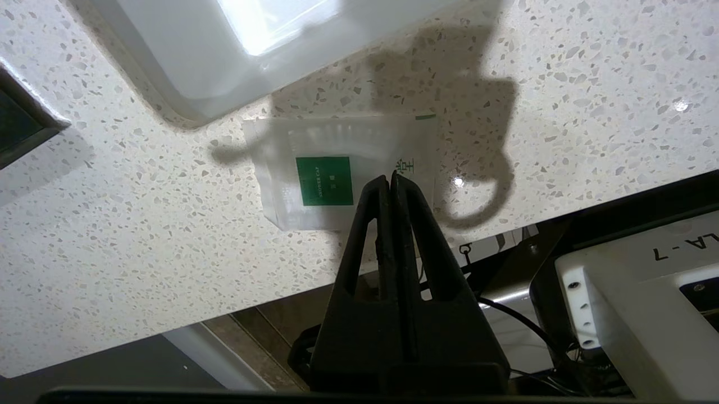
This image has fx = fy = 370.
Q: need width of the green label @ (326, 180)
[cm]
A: 2.8
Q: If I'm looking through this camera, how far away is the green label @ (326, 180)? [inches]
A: 7.7
